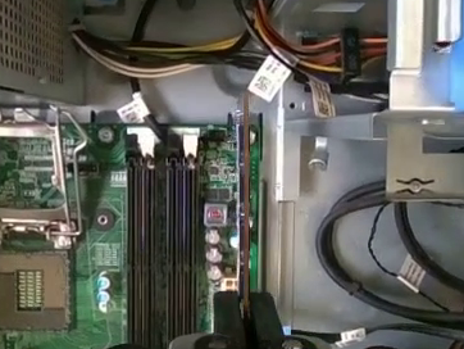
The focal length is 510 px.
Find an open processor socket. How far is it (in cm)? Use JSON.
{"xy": [31, 286], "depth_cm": 26.1}
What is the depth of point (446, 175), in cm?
22.0
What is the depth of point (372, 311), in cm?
27.9
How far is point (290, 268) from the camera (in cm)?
27.9
